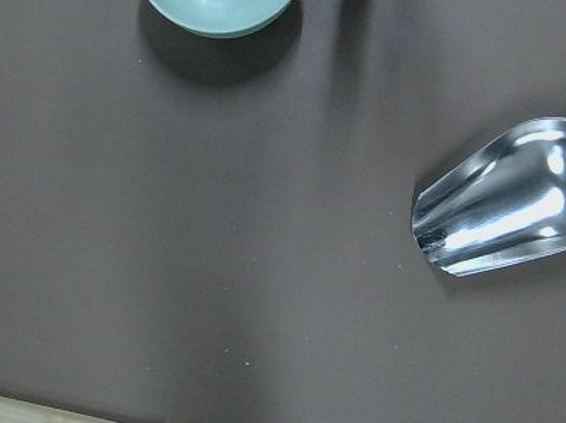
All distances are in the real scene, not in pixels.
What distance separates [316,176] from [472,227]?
12.6 centimetres

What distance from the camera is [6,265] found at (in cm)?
52.8

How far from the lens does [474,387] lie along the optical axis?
0.507 m

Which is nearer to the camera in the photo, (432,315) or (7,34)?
(432,315)

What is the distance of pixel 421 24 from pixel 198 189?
0.225 m

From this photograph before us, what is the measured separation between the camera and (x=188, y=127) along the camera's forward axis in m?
0.536

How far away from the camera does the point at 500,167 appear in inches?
19.69

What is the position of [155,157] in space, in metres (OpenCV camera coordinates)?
(-0.104, -0.045, 0.534)

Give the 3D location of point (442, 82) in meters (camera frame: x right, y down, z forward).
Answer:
(0.128, -0.103, 0.534)

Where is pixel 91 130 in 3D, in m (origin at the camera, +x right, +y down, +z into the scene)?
(-0.159, -0.067, 0.538)

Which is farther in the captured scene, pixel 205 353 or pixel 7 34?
pixel 7 34

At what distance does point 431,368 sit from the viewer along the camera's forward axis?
0.510 m

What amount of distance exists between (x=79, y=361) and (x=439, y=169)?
0.328m

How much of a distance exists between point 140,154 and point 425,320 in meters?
0.266

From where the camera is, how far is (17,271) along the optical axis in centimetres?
52.7

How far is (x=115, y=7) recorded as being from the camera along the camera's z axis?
1.800 ft

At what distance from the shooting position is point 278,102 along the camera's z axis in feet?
1.759

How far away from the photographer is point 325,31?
0.541 metres

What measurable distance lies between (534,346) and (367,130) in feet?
0.699

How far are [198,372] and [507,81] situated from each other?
34.0 centimetres
